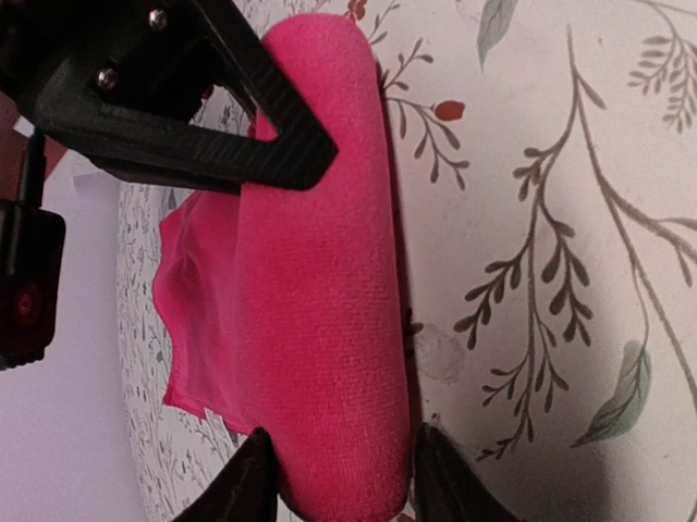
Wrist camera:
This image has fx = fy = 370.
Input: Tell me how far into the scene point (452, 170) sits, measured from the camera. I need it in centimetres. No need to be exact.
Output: 10 centimetres
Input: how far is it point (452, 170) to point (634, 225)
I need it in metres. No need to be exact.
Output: 0.05 metres
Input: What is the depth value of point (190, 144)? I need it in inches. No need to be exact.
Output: 3 inches
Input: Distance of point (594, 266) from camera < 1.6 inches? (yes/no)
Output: no
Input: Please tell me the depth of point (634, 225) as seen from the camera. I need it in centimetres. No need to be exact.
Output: 6 centimetres
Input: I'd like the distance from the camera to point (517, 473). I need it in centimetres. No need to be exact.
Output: 8 centimetres
